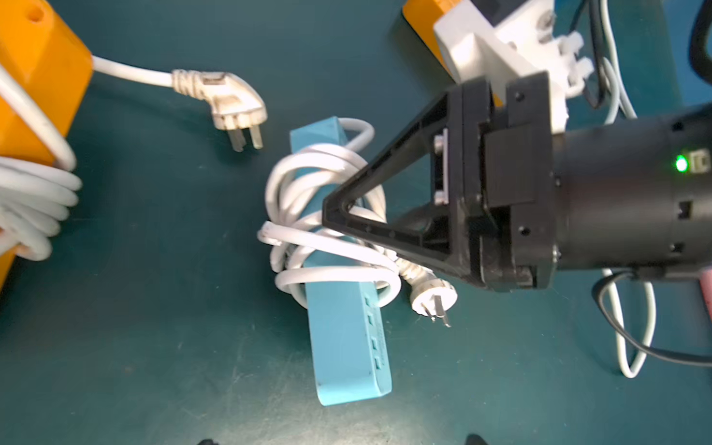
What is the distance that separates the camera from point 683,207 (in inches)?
4.48

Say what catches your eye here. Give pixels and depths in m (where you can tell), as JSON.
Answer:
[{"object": "power strip", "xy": [348, 345], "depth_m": 0.148}, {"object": "cord", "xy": [323, 165]}]

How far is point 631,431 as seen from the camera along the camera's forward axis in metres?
0.347

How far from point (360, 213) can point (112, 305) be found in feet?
0.492

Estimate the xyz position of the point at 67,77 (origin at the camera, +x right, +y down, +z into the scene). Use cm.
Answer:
(-13.4, -6.3, 15.1)

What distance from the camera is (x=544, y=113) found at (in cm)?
12.1

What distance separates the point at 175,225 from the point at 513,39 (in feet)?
0.682

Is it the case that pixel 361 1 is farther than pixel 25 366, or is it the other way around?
pixel 361 1

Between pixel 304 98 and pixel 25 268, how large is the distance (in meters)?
0.200

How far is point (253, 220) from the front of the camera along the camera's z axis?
0.221 meters

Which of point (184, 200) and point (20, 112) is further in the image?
point (184, 200)

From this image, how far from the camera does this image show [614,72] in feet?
1.517

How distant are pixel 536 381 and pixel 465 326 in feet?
0.318

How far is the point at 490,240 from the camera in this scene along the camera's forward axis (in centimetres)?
12.9

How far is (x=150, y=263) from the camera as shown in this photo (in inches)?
7.43

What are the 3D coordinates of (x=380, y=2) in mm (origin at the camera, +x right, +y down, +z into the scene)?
(20, -183, 314)

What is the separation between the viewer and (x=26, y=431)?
0.148m
